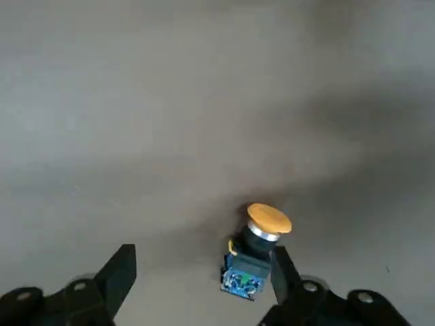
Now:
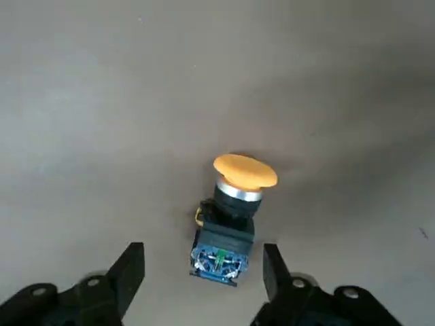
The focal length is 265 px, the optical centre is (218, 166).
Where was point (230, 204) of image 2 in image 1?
[255, 241]
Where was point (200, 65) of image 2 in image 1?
[241, 138]
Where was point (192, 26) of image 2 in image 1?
[239, 112]
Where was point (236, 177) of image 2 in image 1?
[263, 222]
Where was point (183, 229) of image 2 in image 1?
[213, 254]
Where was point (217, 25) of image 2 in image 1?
[257, 113]
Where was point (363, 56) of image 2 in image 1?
[355, 143]
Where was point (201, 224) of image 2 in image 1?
[234, 253]
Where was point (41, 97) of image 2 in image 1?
[118, 149]
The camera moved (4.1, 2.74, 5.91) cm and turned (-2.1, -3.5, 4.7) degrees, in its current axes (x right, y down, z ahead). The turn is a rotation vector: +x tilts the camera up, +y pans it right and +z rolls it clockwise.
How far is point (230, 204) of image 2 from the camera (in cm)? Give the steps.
Same point in image 1: (255, 241)
Lens distortion: small
Corrected for the turn = (255, 241) rotated by (2.1, 3.5, -4.7) degrees = (277, 227)
Parallax in x = 277 - 230 = 47 px
Pixels from centre = 277 - 218 = 59 px
Depth = (focal length * move right - pixels from centre * move ahead) / parallax = (265 * 4.1 - 59 * 5.91) / 47 = (1086.5 - 348.69) / 47 = 737.81 / 47 = 15.7 cm
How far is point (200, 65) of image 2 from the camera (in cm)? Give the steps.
Same point in image 1: (241, 138)
Lens distortion: small
Corrected for the turn = (241, 138) rotated by (2.1, 3.5, -4.7) degrees = (255, 125)
Parallax in y = 125 - 65 = 60 px
Pixels from centre = 125 - 166 = -41 px
Depth = (focal length * move down - pixels from centre * move ahead) / parallax = (265 * 2.74 - (-41) * 5.91) / 60 = (726.1 - (-242.31)) / 60 = 968.41 / 60 = 16.1 cm
